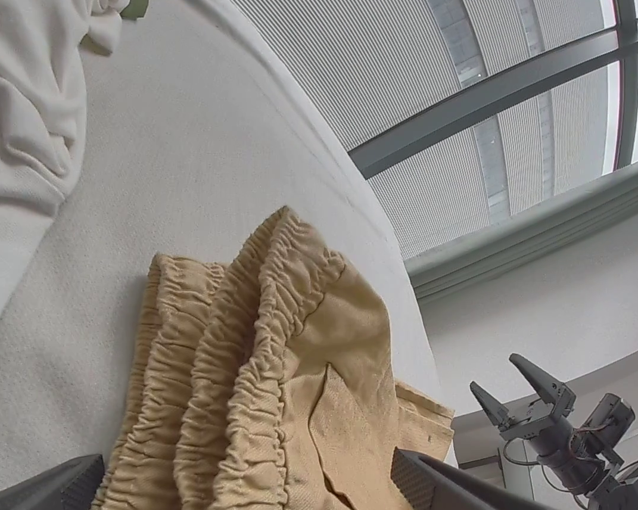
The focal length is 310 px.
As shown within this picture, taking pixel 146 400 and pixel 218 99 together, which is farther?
pixel 218 99

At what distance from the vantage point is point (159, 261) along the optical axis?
0.109 meters

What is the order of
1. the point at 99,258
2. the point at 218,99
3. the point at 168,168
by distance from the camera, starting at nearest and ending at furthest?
the point at 99,258, the point at 168,168, the point at 218,99

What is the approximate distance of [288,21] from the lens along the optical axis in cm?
98.1

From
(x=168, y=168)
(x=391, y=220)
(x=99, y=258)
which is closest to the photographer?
(x=99, y=258)

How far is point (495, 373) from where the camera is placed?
1.691 meters

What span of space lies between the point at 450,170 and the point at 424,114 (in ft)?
0.957

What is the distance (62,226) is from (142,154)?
7.1cm

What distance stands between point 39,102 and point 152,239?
74 millimetres

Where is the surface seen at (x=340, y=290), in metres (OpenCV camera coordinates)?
(0.009, 0.014, 0.123)

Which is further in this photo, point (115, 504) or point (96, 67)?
point (96, 67)

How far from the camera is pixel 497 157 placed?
145.5 centimetres

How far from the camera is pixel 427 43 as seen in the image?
113.9cm

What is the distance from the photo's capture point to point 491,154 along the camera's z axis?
1.443m

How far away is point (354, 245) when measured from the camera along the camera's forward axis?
1.638 feet

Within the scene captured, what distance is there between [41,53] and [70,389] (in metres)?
0.122

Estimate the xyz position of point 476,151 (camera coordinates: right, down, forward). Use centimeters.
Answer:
(75.0, -49.5, 142.2)

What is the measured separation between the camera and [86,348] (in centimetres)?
7.8

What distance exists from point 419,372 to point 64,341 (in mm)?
654

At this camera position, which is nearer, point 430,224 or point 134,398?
point 134,398

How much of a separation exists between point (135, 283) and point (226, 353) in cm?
5.6

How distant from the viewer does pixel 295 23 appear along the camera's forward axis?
992 mm

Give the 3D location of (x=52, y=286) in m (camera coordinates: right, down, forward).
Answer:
(-0.085, 0.008, 0.076)
